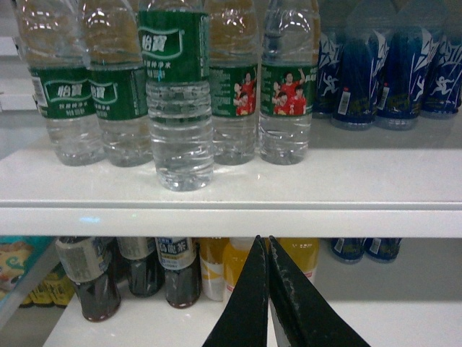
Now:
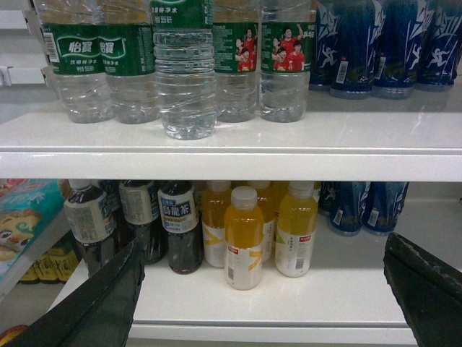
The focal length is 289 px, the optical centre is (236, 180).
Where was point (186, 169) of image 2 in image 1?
[182, 226]
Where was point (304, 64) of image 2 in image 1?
[306, 108]
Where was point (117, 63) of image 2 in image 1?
[108, 108]
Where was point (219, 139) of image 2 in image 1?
[216, 189]
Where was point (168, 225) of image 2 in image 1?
[164, 261]
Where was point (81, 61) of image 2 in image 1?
[71, 105]
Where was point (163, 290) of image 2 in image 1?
[160, 328]
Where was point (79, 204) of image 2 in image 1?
[71, 245]
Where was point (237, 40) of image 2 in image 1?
[236, 84]
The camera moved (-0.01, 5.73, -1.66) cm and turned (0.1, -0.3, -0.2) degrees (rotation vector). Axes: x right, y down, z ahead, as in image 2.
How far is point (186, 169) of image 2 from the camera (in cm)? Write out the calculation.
In image 1: (182, 226)
Lens distortion: small
Without the rotation = (182, 226) rotated by (-0.1, 0.3, 0.2) degrees = (183, 226)
Parallax in y = 226 − 169 = 57 px
Pixels from centre = 226 − 180 = 46 px
Depth = (focal length × move down − pixels from centre × move ahead) ÷ parallax = (289 × 5.73 − 46 × (-1.66)) ÷ 57 = (1655.97 − (-76.36)) ÷ 57 = 1732.33 ÷ 57 = 30.4 cm
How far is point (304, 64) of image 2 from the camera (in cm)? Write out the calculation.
In image 1: (306, 108)
Lens distortion: small
Without the rotation = (306, 108) rotated by (-0.1, 0.3, 0.2) degrees = (308, 109)
Parallax in y = 109 − 64 = 45 px
Pixels from centre = 109 − 180 = -71 px
Depth = (focal length × move down − pixels from centre × move ahead) ÷ parallax = (289 × 5.73 − (-71) × (-1.66)) ÷ 45 = (1655.97 − 117.86) ÷ 45 = 1538.11 ÷ 45 = 34.2 cm
